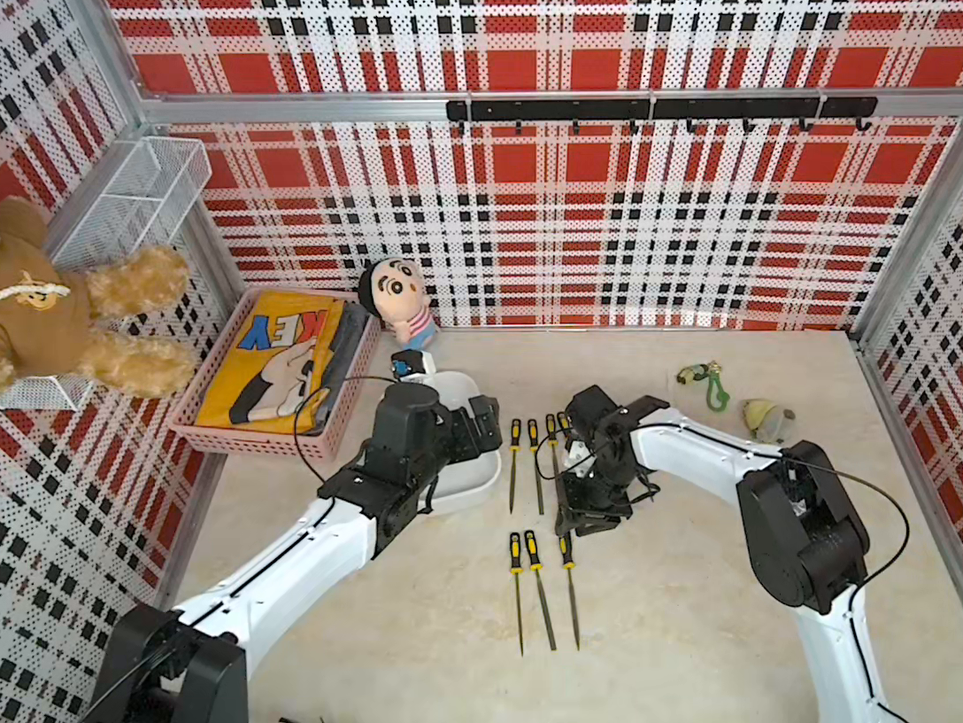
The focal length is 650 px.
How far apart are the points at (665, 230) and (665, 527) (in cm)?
51.0
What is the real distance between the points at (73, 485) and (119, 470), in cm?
8.6
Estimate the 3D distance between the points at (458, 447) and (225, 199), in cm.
63.0
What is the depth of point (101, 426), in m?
0.850
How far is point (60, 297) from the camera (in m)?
0.601
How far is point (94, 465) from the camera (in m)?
0.835
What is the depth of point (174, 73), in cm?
89.0
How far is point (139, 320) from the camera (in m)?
0.940
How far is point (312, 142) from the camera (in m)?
0.978
